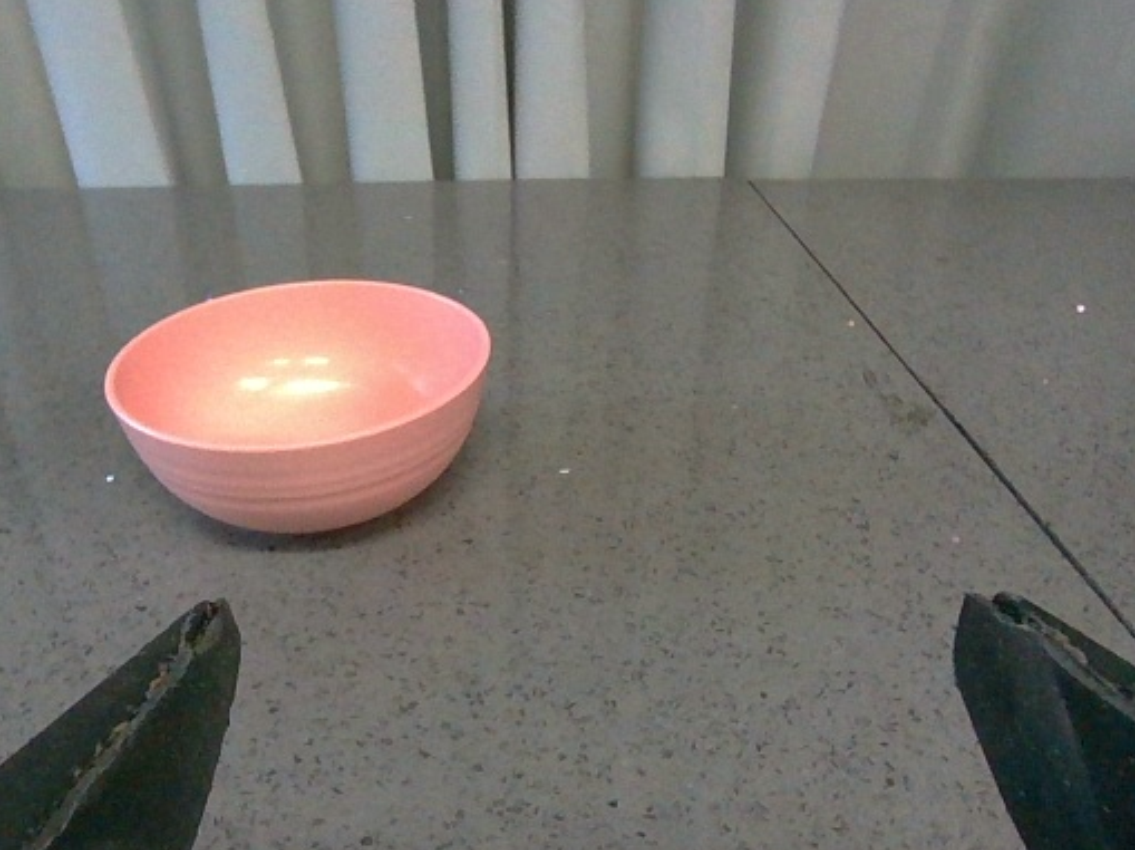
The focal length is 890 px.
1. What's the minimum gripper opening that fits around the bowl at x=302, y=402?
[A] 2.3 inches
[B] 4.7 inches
[B] 4.7 inches
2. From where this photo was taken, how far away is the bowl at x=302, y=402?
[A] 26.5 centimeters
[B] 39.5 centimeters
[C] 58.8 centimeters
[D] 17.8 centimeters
[B] 39.5 centimeters
